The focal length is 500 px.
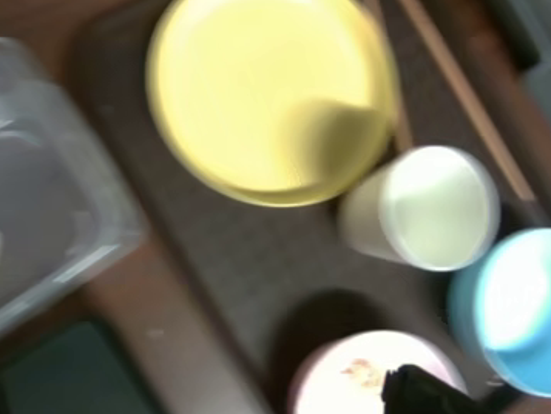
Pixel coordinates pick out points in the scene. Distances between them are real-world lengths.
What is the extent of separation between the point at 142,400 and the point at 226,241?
0.13 m

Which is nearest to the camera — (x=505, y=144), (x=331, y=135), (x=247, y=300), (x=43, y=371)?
(x=43, y=371)

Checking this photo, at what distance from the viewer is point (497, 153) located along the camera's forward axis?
0.45 meters

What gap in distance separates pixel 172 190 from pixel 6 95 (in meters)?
0.14

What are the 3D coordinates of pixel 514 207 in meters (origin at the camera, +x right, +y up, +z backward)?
(0.195, -0.001, -0.452)

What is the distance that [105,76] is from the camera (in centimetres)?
36.1

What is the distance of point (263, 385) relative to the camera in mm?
368

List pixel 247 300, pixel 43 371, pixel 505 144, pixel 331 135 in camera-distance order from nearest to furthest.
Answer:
pixel 43 371, pixel 247 300, pixel 331 135, pixel 505 144

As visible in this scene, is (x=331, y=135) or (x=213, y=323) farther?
(x=331, y=135)

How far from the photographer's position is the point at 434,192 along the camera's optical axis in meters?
0.36

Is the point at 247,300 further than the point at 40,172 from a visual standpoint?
Yes

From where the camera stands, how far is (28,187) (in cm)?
33.3

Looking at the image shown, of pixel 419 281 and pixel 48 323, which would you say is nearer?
pixel 48 323

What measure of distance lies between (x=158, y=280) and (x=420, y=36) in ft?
0.97

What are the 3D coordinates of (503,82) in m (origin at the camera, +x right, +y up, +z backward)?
(0.191, 0.105, -0.464)

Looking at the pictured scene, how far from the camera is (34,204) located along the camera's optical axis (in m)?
0.33

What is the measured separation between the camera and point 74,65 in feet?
1.16

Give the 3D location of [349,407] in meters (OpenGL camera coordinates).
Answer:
(0.053, -0.147, -0.379)

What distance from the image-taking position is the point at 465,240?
0.34 metres

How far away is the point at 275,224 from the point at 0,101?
8.60 inches

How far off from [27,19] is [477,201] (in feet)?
1.11

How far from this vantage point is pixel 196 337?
35.8 cm

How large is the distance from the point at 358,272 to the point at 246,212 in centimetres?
10.0
